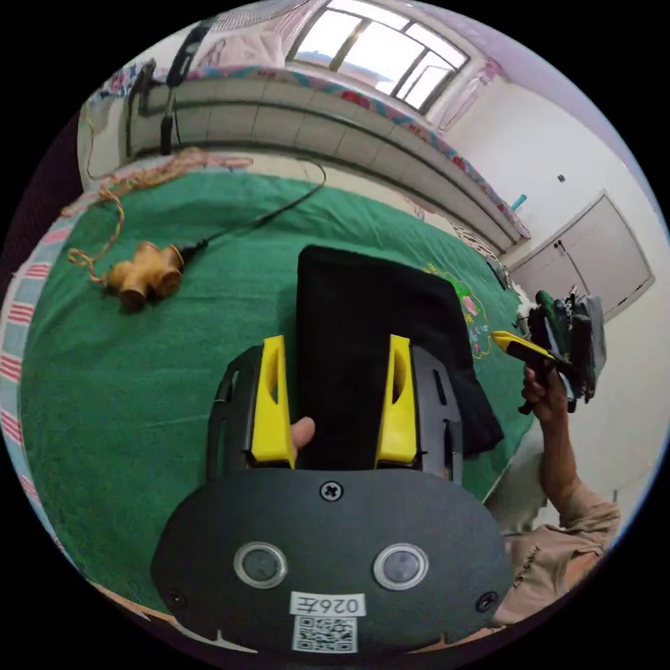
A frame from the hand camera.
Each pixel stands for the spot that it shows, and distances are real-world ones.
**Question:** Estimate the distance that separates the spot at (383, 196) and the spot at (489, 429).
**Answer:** 27.8 inches

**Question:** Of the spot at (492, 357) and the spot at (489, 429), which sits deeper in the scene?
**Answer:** the spot at (492, 357)

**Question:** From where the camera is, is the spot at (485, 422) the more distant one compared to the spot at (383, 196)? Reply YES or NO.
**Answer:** NO

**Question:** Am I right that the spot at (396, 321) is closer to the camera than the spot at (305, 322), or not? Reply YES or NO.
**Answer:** NO

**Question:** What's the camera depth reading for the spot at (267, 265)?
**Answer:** 10.3 inches

